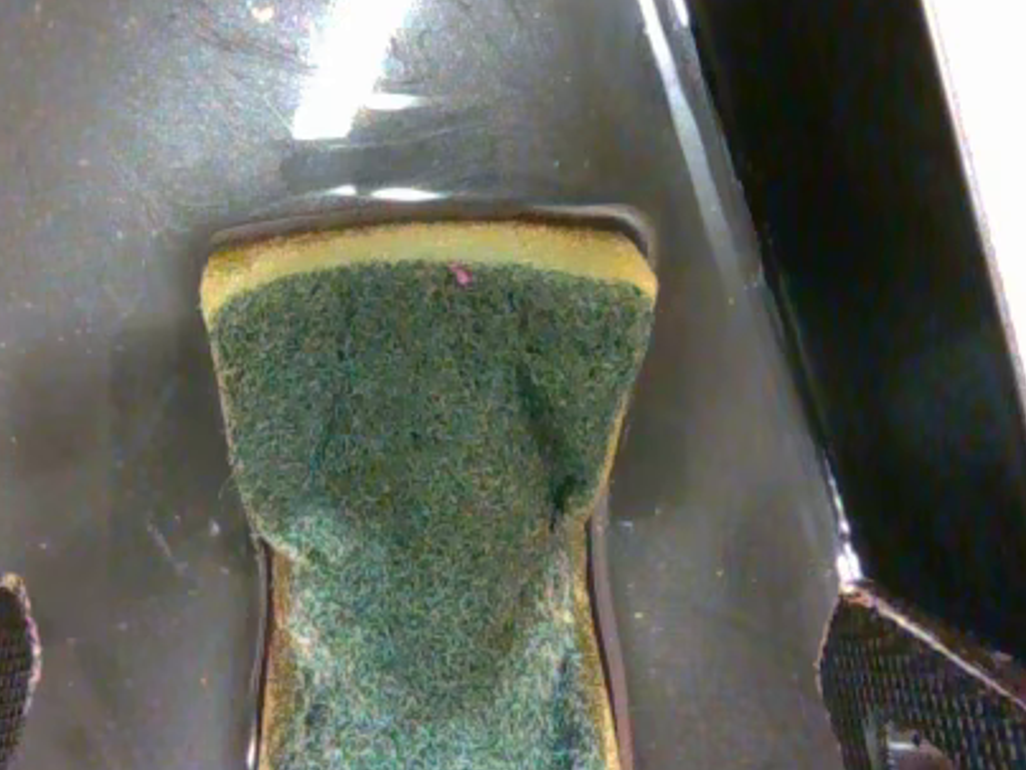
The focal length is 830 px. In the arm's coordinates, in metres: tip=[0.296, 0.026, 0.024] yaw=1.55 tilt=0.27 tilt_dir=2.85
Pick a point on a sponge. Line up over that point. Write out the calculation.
Sponge: pixel (427, 346)
Going straight down, the gripper lands at: (419, 597)
Offset right in the image: about 0.000 m
Offset up in the image: about 0.030 m
Image right, in the arm's axes = (cos(yaw), sin(yaw)) = (cos(1.55), sin(1.55)) = (0.021, 1.000)
Image up, in the arm's axes = (-sin(yaw), cos(yaw)) = (-1.000, 0.021)
Move = offset right * image right + offset up * image up = 0.000 * (0.021, 1.000) + 0.030 * (-1.000, 0.021) = (-0.030, 0.001) m
Goal = tip + move = (0.296, 0.026) + (-0.030, 0.001) = (0.266, 0.027) m
Distance to move = sqrt((-0.030)^2 + 0.001^2) = 0.030 m
Lined up before moving (within 0.02 m)? 0.030 >= 0.02, so no
